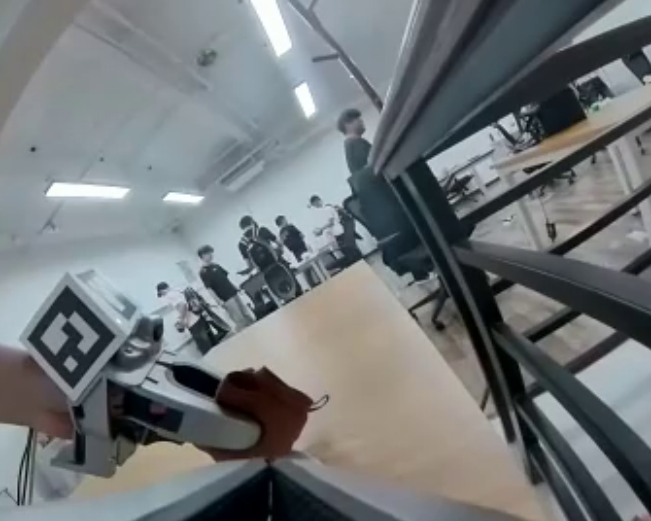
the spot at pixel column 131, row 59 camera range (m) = 2.31
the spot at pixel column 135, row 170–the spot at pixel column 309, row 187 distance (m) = 2.98
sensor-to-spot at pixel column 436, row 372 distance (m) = 0.28
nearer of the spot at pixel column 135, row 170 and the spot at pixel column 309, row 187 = spot at pixel column 135, row 170
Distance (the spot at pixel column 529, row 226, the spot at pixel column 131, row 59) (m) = 3.58
